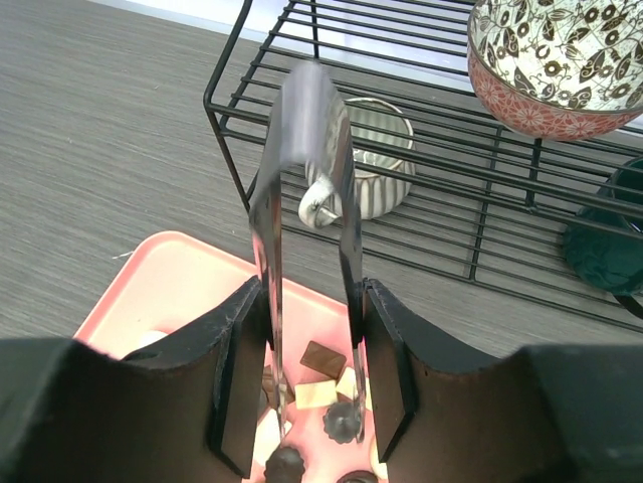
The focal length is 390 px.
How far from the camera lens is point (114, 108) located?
0.477 metres

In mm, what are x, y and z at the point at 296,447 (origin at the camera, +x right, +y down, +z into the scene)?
(-20, 161, 305)

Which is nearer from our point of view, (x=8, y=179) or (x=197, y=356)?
(x=197, y=356)

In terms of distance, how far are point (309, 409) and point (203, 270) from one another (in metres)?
0.160

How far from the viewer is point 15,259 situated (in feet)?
1.291

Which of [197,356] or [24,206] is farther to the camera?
[24,206]

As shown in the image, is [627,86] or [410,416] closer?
[410,416]

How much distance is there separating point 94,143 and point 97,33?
0.200 metres

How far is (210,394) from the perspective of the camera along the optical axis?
73 millimetres

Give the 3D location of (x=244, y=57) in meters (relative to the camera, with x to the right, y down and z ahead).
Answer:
(-0.101, -0.236, 0.506)

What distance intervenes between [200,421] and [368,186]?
264 millimetres

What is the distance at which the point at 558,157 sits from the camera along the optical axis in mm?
405

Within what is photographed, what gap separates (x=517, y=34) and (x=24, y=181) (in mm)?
502

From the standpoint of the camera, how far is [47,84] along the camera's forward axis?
50.2 centimetres

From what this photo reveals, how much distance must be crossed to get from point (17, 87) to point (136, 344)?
399 millimetres

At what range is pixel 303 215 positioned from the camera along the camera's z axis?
318 mm

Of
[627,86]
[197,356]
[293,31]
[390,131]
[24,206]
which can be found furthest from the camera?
[293,31]

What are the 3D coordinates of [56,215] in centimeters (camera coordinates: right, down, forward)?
(-28.3, -2.7, 41.3)

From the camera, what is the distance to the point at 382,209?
340 mm

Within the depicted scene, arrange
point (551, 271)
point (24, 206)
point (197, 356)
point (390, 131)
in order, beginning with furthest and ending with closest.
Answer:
point (24, 206) → point (551, 271) → point (390, 131) → point (197, 356)

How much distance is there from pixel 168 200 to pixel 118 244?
2.60 inches

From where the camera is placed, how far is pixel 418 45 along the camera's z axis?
0.436 metres

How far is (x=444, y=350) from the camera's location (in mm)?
75
